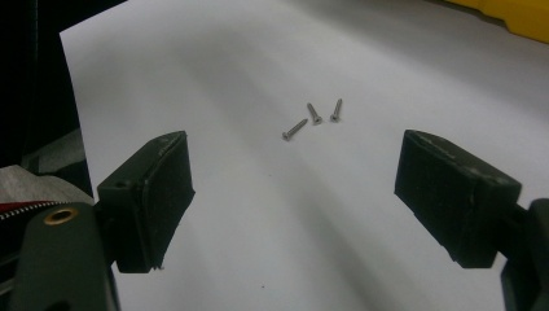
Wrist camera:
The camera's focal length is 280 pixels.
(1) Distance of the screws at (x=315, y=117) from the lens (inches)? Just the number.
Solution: 8.4
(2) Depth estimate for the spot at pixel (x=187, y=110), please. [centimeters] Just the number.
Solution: 25.7
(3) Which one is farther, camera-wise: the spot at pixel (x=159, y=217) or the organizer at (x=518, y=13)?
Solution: organizer at (x=518, y=13)
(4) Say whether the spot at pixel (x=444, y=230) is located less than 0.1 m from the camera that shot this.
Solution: yes
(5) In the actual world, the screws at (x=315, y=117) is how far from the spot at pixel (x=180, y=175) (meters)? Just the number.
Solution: 0.140
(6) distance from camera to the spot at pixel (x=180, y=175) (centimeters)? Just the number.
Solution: 9.2
